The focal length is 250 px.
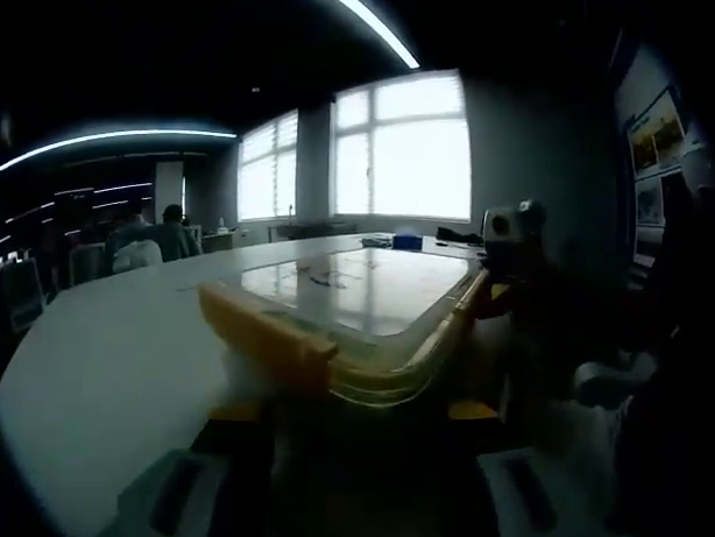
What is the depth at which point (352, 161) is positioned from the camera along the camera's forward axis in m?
2.707

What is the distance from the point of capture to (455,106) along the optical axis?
75.85 inches

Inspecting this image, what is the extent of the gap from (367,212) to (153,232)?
7.005 ft

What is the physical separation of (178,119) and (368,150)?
10.865ft

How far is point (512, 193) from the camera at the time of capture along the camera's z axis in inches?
69.86

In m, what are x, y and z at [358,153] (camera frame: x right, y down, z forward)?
(0.005, -1.343, 2.646)

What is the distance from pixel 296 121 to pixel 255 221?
1.710 m

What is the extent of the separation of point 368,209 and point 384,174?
43.4cm

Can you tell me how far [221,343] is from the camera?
0.238 metres

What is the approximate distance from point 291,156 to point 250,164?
107.8 centimetres

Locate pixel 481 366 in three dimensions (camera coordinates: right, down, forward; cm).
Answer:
(11.7, 9.0, 19.7)

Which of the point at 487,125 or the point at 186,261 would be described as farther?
the point at 487,125

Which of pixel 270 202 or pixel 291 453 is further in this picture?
pixel 270 202

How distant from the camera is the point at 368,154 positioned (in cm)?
257.5

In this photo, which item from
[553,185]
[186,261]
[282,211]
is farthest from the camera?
[282,211]

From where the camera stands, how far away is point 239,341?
117mm

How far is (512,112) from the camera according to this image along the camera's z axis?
1594 millimetres

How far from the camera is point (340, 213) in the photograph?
2.901m

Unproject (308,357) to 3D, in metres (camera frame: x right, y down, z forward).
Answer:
(-0.019, 0.034, 0.089)

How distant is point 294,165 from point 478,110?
245.2 cm

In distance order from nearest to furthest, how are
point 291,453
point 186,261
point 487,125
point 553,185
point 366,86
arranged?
1. point 291,453
2. point 186,261
3. point 553,185
4. point 487,125
5. point 366,86

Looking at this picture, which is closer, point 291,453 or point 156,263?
point 291,453

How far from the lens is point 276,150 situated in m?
3.351
